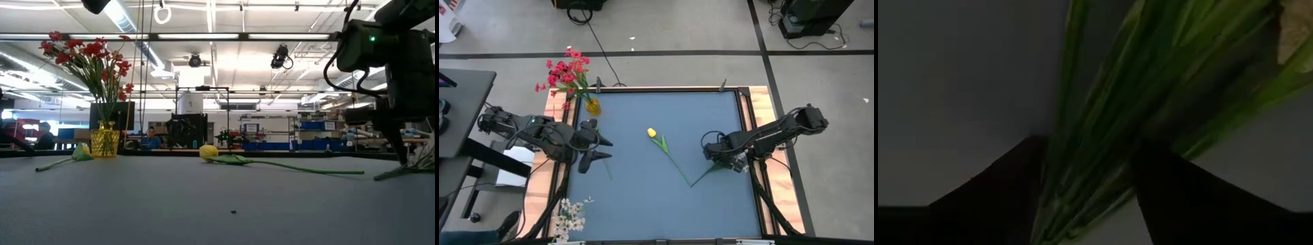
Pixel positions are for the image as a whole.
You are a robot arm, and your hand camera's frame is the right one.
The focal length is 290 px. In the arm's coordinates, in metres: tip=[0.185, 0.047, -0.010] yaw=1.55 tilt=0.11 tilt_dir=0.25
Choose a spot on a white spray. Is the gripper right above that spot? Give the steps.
White spray: at (1307, 11)
Spot straight below the gripper: (1087, 146)
Error right in the picture ≈ 0.059 m
Error up in the picture ≈ 0.051 m
Picture right, in the arm's axes = (cos(yaw), sin(yaw)) = (cos(1.55), sin(1.55)) = (0.021, 1.000)
Picture up, in the arm's axes = (-sin(yaw), cos(yaw)) = (-1.000, 0.021)
Move = error right × picture right + error up × picture up = 0.059 × (0.021, 1.000) + 0.051 × (-1.000, 0.021) = (-0.050, 0.060) m
New position = tip + move = (0.185, 0.047) + (-0.050, 0.060) = (0.135, 0.107) m
Distance to move = √((-0.050)² + 0.060²) = 0.078 m
Lined up (within 0.02 m)? 0.078 ≥ 0.02, so no
